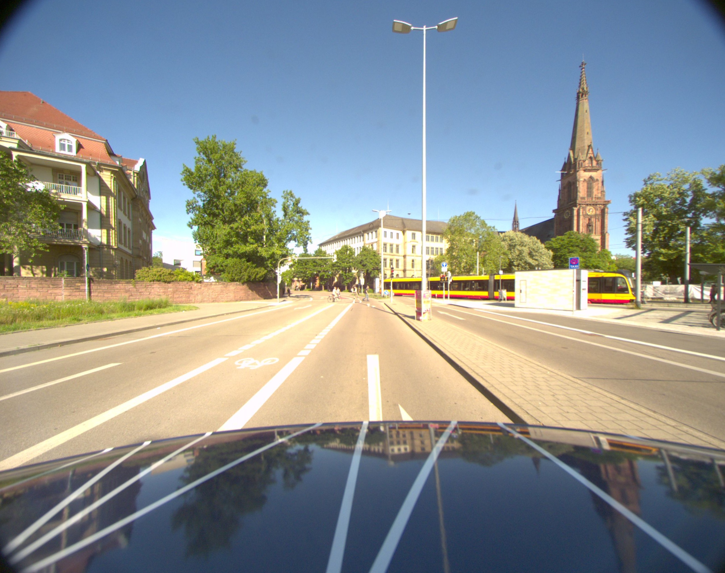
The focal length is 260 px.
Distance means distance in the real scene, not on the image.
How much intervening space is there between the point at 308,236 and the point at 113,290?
2009 cm

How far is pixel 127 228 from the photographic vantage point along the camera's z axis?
120 feet

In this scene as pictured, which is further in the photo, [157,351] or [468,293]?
[468,293]

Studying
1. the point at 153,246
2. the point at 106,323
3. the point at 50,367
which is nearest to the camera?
the point at 50,367

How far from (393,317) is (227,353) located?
911cm

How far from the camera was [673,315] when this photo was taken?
14883 millimetres

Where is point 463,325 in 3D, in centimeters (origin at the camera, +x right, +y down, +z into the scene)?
(441, 169, 1128)

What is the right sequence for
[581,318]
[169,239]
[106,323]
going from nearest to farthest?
[106,323]
[581,318]
[169,239]

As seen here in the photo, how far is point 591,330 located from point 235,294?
1232 inches

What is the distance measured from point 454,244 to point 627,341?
203 ft

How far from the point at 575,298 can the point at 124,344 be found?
23.4 meters

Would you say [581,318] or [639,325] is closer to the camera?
[639,325]

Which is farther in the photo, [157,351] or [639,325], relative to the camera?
[639,325]

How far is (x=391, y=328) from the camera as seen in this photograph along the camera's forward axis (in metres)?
10.5

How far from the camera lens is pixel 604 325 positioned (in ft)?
37.7

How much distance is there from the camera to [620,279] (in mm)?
24889

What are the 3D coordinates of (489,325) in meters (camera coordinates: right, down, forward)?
(5.52, 1.70, 11.17)

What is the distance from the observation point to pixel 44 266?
2758 centimetres

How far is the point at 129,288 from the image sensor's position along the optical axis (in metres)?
22.2

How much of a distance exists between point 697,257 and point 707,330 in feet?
154

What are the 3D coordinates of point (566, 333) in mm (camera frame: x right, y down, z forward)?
(7741, 1781, 9721)

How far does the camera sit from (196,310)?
18899 millimetres

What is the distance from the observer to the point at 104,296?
21.2 metres
